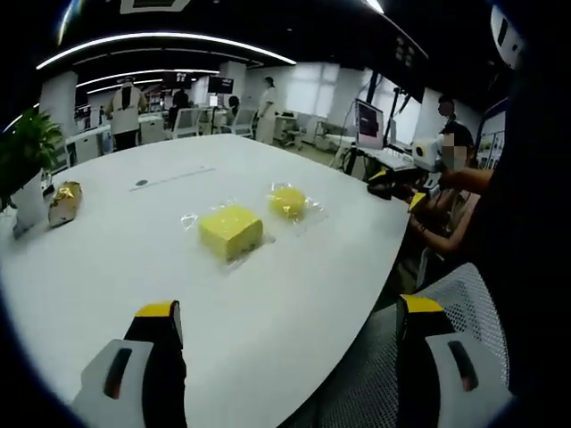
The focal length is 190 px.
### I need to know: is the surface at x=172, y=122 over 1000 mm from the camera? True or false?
true

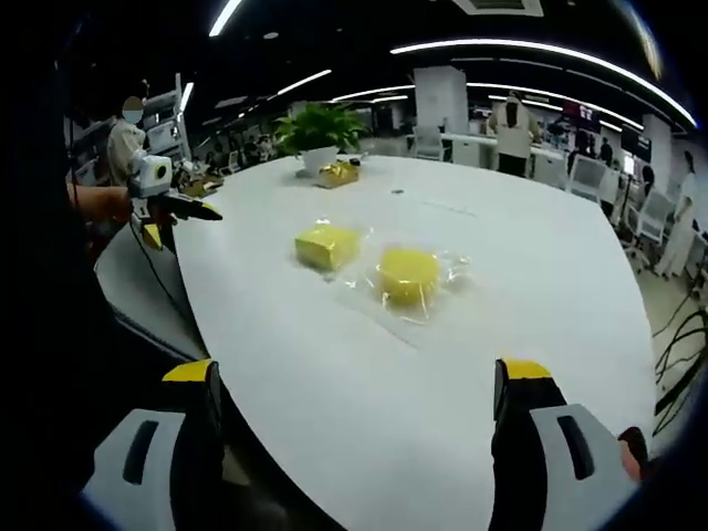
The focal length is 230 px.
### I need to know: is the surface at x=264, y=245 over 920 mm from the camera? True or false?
false

